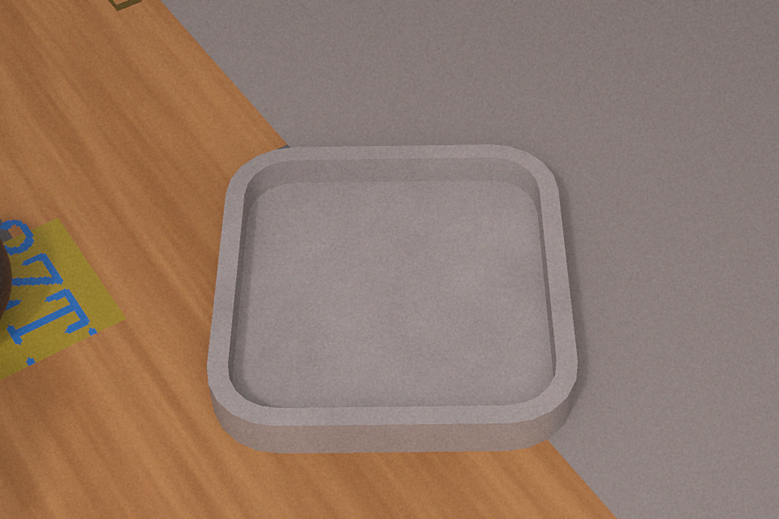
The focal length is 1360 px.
Distance from camera to the tray at (392,302): does it exceed 0.71 m?
no
Give the depth of the spot at (309,285) relative to the camera. In m, please.
Close to 0.39 m.
What's the distance to the spot at (264,263) from the camera position? In m, please.
0.39 m or so.
Find the real distance, not the image one, between the tray at (392,302) and the spot at (159,371). In m, please.
Somewhere around 0.07 m.
Looking at this photo, would you say the spot at (222,328) is nearer to the camera than the spot at (99,93)?
yes
How far does the spot at (286,264) lie from the point of view of this shot? In m, please.
About 0.39 m.
